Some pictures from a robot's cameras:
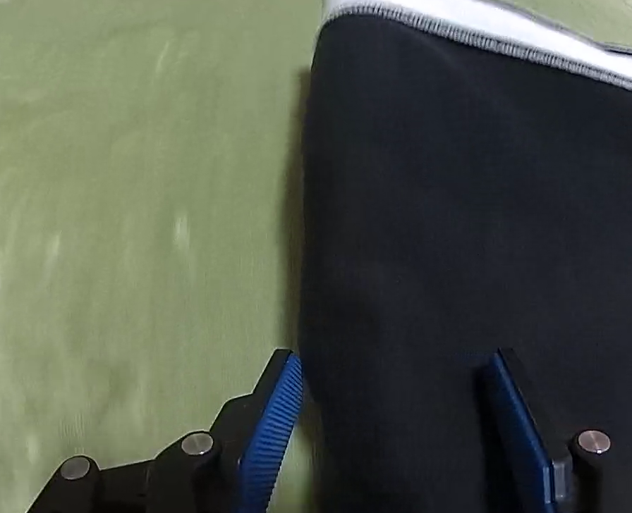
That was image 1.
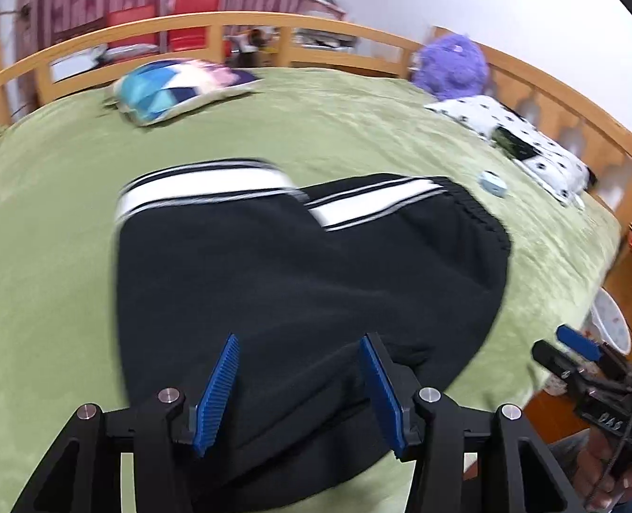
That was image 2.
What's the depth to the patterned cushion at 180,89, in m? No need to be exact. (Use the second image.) 0.51 m
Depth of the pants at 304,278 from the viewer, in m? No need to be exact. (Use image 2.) 0.22 m
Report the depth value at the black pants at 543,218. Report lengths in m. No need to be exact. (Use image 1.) 0.15 m
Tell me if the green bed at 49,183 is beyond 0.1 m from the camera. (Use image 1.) yes
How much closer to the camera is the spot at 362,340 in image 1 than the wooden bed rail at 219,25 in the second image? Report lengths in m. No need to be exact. 0.61 m
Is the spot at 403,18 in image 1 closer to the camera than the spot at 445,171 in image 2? yes
